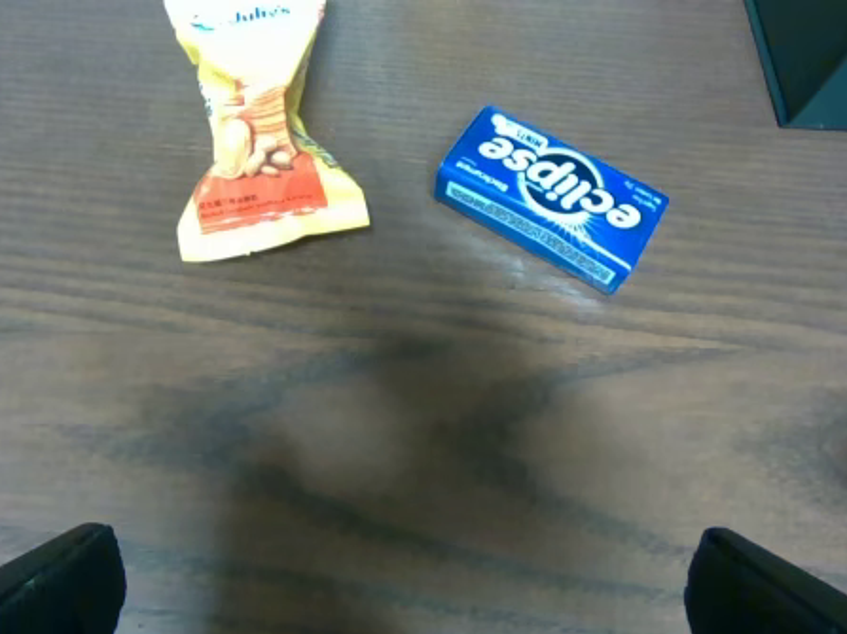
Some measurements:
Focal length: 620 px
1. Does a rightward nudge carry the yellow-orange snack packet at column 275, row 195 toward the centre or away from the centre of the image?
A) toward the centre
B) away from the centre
A) toward the centre
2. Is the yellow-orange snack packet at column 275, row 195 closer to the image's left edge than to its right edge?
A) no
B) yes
B) yes
